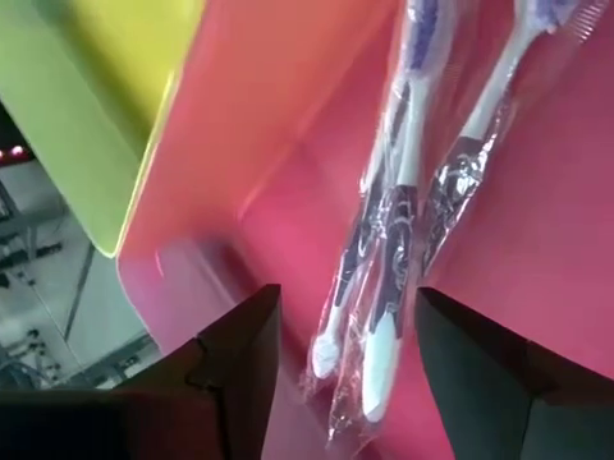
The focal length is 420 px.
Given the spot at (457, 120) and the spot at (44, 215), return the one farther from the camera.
The spot at (44, 215)
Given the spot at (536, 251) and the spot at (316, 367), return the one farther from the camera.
The spot at (316, 367)
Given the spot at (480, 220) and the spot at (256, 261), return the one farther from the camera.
The spot at (256, 261)
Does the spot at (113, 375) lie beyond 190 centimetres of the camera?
Yes
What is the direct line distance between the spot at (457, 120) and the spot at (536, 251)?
5.0 centimetres
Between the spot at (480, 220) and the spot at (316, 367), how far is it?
10.7 centimetres
